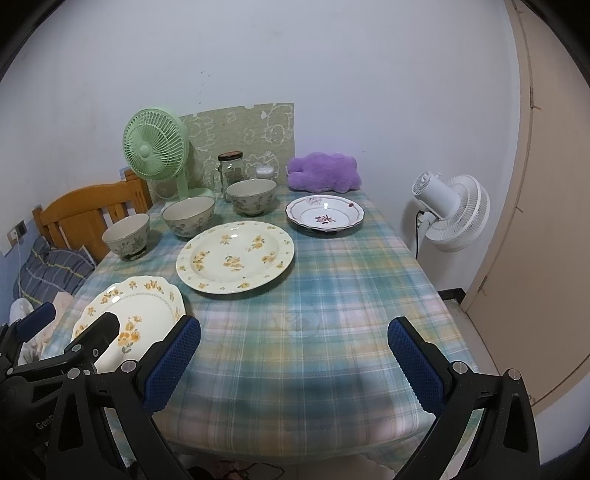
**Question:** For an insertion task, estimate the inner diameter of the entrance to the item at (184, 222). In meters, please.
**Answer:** Approximately 0.115 metres

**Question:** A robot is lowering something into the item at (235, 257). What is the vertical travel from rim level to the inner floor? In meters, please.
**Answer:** Approximately 0.027 metres

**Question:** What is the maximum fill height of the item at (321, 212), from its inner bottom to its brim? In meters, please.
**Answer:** Approximately 0.026 metres

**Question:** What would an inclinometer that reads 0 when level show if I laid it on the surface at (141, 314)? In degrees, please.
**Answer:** Approximately 6°

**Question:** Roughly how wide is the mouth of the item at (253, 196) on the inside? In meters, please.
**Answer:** Approximately 0.114 metres

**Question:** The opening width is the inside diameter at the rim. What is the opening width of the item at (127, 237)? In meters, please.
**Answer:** Approximately 0.115 metres

